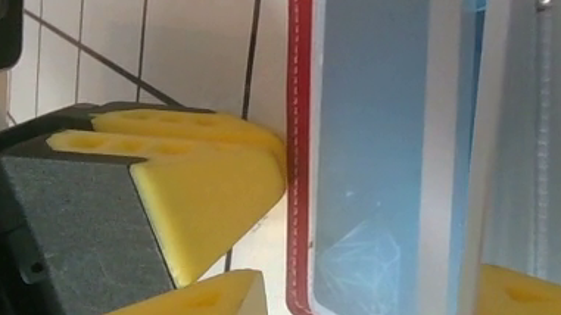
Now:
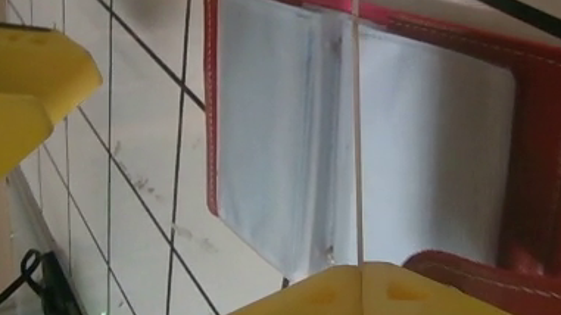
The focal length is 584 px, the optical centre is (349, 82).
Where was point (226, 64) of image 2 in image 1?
[325, 75]
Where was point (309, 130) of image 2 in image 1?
[492, 127]
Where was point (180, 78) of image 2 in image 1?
hidden
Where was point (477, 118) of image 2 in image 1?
out of view
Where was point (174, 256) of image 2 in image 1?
out of view
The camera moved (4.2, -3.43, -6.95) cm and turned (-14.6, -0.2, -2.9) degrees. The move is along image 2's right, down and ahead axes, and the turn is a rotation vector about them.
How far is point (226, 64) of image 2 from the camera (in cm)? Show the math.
Same point in image 1: (325, 75)
Lens distortion: small
Without the rotation = (325, 75) rotated by (14.6, 0.2, 2.9) degrees = (330, -79)
Parallax in y = -79 − 64 = -143 px
Pixels from centre = -79 − 82 = -161 px
Depth = (focal length × move down − pixels from centre × move ahead) ÷ parallax = (584 × (-3.43) − (-161) × (-6.95)) ÷ (-143) = (-2003.12 − 1118.95) ÷ (-143) = -3122.07 ÷ (-143) = 21.8 cm
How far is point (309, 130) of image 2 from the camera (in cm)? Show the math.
Same point in image 1: (492, 127)
Lens distortion: small
Without the rotation = (492, 127) rotated by (14.6, 0.2, 2.9) degrees = (497, -16)
Parallax in x = 497 − 309 = 188 px
Pixels from centre = 497 − 349 = 148 px
Depth = (focal length × move right − pixels from centre × move ahead) ÷ parallax = (584 × 4.2 − 148 × (-6.95)) ÷ 188 = (2452.8 − (-1028.6)) ÷ 188 = 3481.4 ÷ 188 = 18.5 cm
